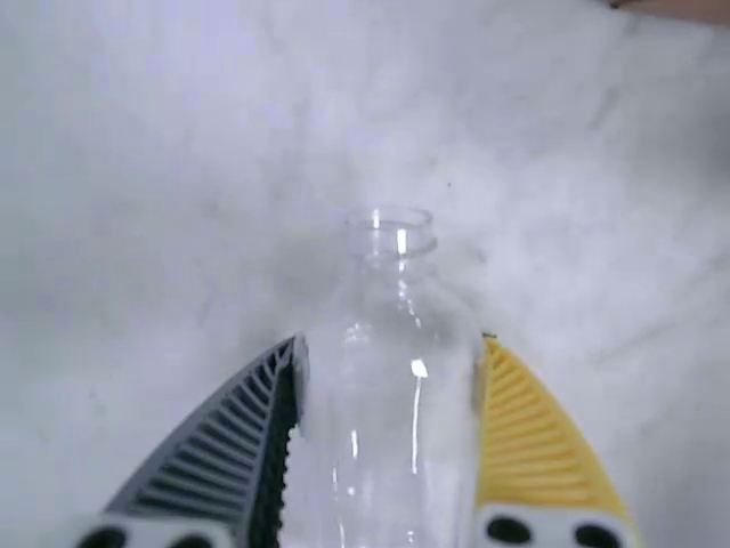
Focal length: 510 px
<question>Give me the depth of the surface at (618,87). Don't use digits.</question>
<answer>five inches</answer>
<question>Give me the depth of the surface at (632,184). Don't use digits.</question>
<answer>five inches</answer>
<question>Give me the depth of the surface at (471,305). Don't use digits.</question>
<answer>five inches</answer>
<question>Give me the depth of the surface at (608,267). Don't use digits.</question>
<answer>five inches</answer>
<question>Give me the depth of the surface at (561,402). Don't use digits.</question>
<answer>six inches</answer>
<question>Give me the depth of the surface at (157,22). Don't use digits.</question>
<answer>five inches</answer>
